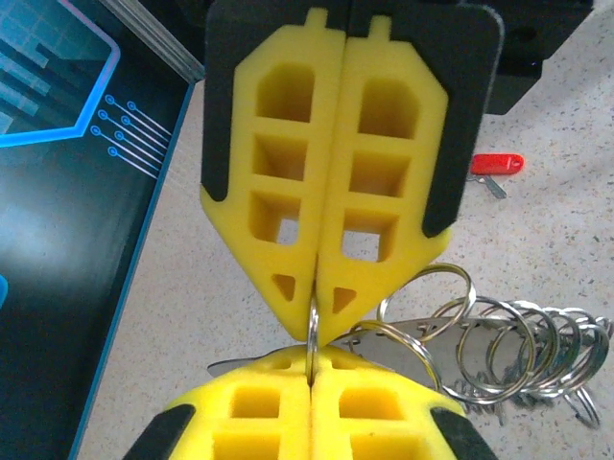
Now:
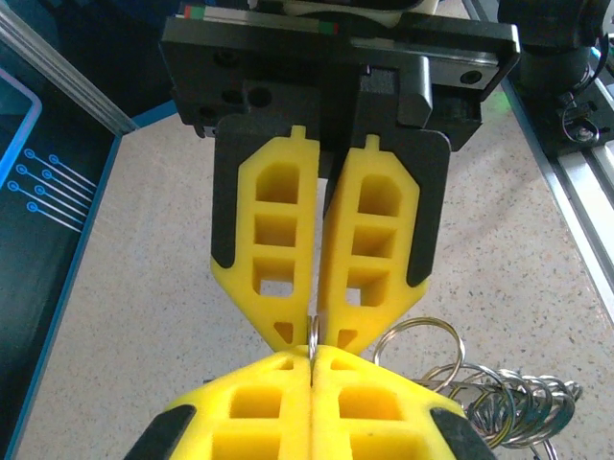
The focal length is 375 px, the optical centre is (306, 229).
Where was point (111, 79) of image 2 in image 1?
[184, 23]
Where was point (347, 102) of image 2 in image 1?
moved
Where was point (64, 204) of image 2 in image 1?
[141, 150]
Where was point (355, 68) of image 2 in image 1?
moved
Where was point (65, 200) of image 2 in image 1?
[142, 146]
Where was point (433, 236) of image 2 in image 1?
moved
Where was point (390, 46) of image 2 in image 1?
out of view
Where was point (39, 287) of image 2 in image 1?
[120, 229]
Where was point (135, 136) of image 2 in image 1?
hidden
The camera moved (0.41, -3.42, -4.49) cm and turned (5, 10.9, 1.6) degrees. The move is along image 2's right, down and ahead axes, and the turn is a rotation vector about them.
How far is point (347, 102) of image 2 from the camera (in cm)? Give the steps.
In image 1: it moved, so can't triangulate
Estimated depth ~ 10.6 cm
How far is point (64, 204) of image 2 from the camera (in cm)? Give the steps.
In image 1: (141, 150)
Lens distortion: small
Without the rotation = (141, 150) rotated by (-5, -10.9, -1.6) degrees = (48, 183)
Parallax in y = 183 - 204 = -21 px
Pixels from centre = 183 - 229 = -46 px
Depth = (focal length * move down - pixels from centre * move ahead) / parallax = (375 * (-3.42) - (-46) * (-4.49)) / (-21) = (-1282.5 - 206.54) / (-21) = -1489.04 / (-21) = 70.9 cm
